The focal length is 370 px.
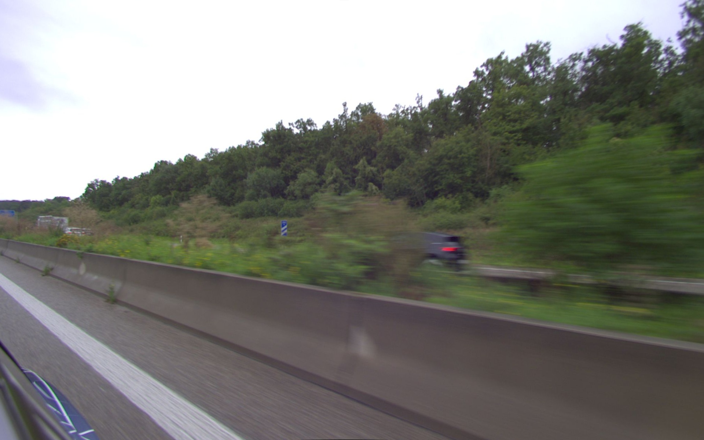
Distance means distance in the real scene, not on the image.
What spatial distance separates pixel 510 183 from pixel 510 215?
3591 centimetres

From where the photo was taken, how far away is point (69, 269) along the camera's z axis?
9.88 meters

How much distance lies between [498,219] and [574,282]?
25778 millimetres

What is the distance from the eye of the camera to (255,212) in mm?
51271

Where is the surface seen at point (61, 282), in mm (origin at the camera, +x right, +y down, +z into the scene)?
(-7729, 1687, 9933)

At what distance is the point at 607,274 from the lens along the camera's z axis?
3.16 m

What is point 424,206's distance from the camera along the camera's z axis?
3952 centimetres

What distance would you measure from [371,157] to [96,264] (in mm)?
46969

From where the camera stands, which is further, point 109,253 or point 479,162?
point 479,162

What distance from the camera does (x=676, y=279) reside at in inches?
110

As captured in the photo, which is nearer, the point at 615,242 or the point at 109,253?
the point at 615,242

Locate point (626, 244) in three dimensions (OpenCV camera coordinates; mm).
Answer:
(2365, 215, 3092)

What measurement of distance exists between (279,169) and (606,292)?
221 feet

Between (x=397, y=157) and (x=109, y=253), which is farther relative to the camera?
(x=397, y=157)

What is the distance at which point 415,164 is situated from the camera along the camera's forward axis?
46133mm

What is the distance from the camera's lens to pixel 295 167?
61090 millimetres

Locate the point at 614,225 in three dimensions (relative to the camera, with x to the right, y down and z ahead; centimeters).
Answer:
(233, 5, 318)

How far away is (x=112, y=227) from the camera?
11.0 m

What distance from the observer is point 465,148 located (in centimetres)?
3761

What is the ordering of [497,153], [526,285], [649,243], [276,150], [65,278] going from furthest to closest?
[276,150] > [497,153] > [65,278] > [526,285] > [649,243]

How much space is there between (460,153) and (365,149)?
1832 centimetres

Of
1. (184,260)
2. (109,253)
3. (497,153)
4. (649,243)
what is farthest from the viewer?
(497,153)

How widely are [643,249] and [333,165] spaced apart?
51420mm
